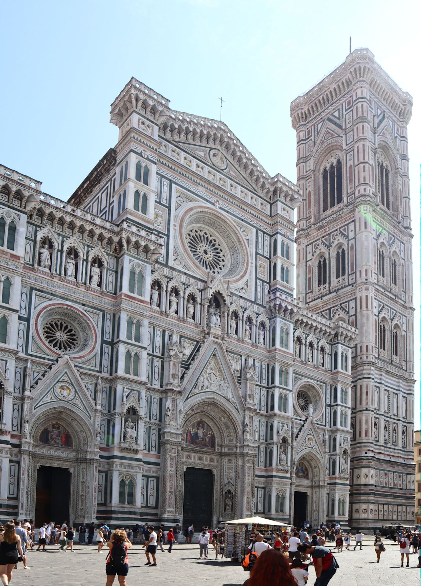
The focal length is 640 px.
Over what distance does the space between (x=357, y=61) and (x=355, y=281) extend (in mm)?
21298

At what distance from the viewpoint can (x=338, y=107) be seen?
2409 inches

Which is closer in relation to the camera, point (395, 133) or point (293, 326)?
point (293, 326)

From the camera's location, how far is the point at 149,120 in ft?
125

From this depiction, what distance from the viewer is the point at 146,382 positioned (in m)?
33.0

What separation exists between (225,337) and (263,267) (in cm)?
707

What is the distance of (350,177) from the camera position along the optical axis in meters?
57.2

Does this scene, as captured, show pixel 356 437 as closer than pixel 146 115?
No

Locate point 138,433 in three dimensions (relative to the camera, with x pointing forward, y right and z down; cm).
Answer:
(3209, -360, 706)

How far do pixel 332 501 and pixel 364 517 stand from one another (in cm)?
539

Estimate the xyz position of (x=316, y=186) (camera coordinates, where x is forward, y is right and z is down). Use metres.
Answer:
(61.25, 10.17, -10.15)

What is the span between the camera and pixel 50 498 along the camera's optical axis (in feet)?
98.3

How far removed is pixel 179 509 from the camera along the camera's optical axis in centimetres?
3362

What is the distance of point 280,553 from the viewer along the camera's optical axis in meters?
5.47

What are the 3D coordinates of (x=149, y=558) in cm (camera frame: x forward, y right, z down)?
(2158, -206, 895)

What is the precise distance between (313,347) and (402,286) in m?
16.3

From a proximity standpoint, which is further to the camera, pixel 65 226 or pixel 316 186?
pixel 316 186

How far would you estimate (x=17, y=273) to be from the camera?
1152 inches

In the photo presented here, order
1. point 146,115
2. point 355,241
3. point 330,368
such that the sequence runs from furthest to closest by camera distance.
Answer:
point 355,241 > point 330,368 > point 146,115

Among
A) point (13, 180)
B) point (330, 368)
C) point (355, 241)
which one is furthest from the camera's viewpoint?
point (355, 241)

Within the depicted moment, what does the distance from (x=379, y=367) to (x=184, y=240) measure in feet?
71.2

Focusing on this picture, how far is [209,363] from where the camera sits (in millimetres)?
37000

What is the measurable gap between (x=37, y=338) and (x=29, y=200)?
660 cm
